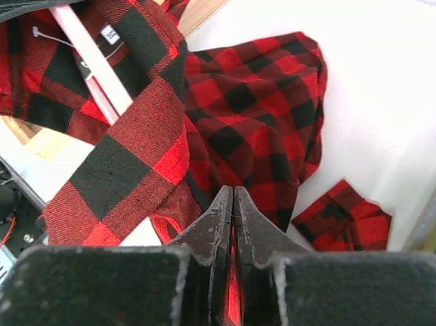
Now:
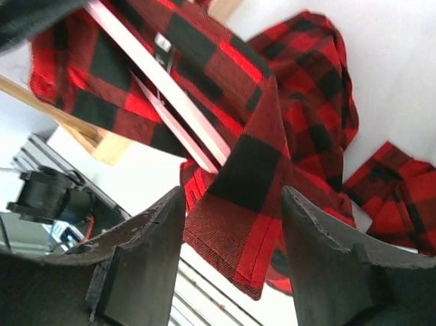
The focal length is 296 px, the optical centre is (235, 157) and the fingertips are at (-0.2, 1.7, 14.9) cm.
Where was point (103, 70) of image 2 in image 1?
[60, 73]
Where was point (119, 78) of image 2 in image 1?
[75, 81]
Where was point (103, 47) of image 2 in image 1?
[61, 49]
